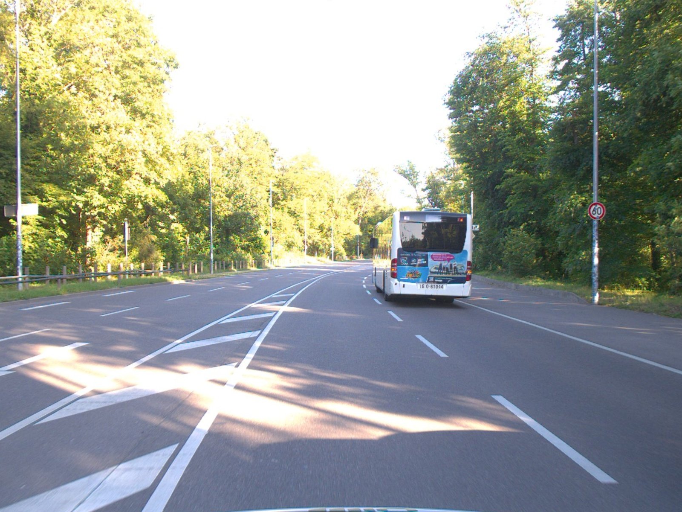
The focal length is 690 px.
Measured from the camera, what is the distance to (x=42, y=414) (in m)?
6.74

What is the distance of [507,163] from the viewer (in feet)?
152

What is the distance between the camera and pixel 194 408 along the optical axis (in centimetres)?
706

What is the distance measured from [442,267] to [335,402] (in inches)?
534

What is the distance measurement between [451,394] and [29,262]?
28647 millimetres

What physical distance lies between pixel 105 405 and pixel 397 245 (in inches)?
564

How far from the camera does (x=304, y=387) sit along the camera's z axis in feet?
27.2

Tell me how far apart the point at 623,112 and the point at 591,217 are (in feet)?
16.6

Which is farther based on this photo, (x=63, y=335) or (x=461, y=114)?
(x=461, y=114)

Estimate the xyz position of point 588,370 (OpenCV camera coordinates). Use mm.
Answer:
(3561, 1571, 10017)

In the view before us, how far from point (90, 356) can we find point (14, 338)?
10.6 ft

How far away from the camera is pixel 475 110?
1992 inches

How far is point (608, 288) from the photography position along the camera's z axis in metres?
31.5

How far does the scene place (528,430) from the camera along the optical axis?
6410 millimetres

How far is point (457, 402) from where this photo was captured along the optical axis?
25.1 feet

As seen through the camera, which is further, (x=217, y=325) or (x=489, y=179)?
(x=489, y=179)

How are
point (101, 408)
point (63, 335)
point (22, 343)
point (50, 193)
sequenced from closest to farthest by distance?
point (101, 408) < point (22, 343) < point (63, 335) < point (50, 193)

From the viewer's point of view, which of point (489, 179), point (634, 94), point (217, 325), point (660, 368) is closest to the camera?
point (660, 368)

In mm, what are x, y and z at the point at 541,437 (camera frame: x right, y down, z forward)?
(1791, 1549, 6196)

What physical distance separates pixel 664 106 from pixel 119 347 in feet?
68.4

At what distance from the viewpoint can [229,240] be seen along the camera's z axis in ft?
238

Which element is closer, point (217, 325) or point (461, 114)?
point (217, 325)

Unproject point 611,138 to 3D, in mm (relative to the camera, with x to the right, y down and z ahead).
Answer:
(11350, -4700, 29170)
